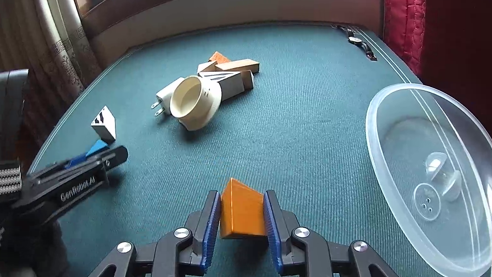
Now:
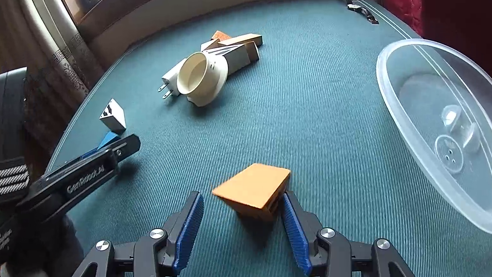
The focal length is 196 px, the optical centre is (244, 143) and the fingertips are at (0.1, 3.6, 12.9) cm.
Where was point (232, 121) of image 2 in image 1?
[219, 151]
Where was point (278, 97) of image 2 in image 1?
[266, 132]
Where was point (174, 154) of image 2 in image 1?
[160, 175]
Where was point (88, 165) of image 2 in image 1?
[82, 175]
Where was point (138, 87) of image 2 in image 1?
[131, 97]
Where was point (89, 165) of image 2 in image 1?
[83, 175]
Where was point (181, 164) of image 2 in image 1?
[166, 187]
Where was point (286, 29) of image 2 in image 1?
[284, 57]
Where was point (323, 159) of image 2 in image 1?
[302, 202]
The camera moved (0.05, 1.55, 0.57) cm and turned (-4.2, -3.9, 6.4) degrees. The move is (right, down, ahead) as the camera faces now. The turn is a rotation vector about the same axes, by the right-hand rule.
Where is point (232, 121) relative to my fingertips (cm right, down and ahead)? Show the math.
In image 1: (219, 151)
Lens distortion: small
Without the rotation = (219, 151) rotated by (4.2, 3.9, -6.4) degrees = (233, 139)
Parallax in y = 139 − 121 = 18 px
Pixels from centre = 139 − 143 = -4 px
Depth = (focal length × move down − pixels from centre × move ahead) / parallax = (196 × 1.55 − (-4) × 0.57) / 18 = (303.8 − (-2.28)) / 18 = 306.08 / 18 = 17.0 cm
Right of the camera = (x − centre x) × depth / focal length = (232 − 244) × 17.0 / 196 = -1.0 cm
Down from the camera = (y − centre y) × depth / focal length = (121 − 143) × 17.0 / 196 = -1.9 cm
Offset = (right, down, depth) − fingertips = (-1.0, -1.9, 17.0) − (0.1, 3.6, 12.9) = (-1.1, -5.5, 4.1) cm
Between the fingers? no
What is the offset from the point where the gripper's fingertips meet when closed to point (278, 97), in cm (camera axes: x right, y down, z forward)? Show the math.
In image 1: (266, 132)
Lens distortion: too large to triangulate
Estimated depth ≈ 17.1 cm
Right of the camera ≈ 3.1 cm
Down from the camera ≈ -4.2 cm
Offset = (right, down, depth) − fingertips = (3.1, -4.2, 17.1) − (0.1, 3.6, 12.9) = (3.0, -7.8, 4.2) cm
Between the fingers? no
